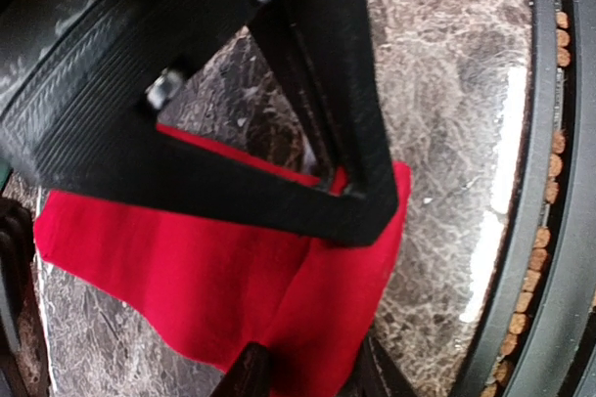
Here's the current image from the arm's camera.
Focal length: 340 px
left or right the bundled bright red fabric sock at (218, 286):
left
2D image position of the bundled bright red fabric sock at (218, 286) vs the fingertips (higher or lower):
higher
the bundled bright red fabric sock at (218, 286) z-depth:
109 millimetres
